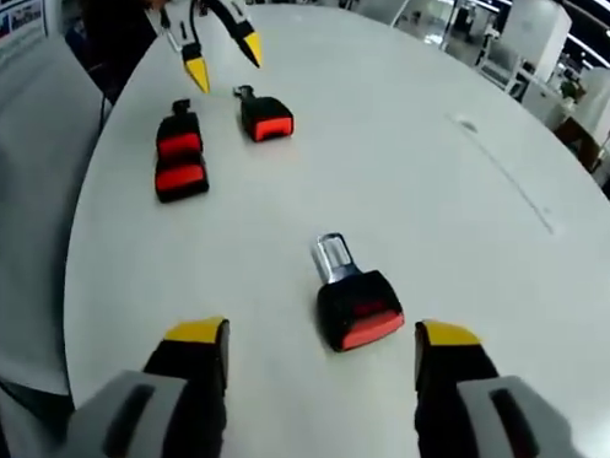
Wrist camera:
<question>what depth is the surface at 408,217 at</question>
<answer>0.237 m</answer>
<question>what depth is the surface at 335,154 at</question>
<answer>0.281 m</answer>
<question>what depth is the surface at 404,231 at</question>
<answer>0.227 m</answer>
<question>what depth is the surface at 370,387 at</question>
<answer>0.148 m</answer>
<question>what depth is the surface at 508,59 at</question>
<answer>1.653 m</answer>
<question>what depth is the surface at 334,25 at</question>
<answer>0.800 m</answer>
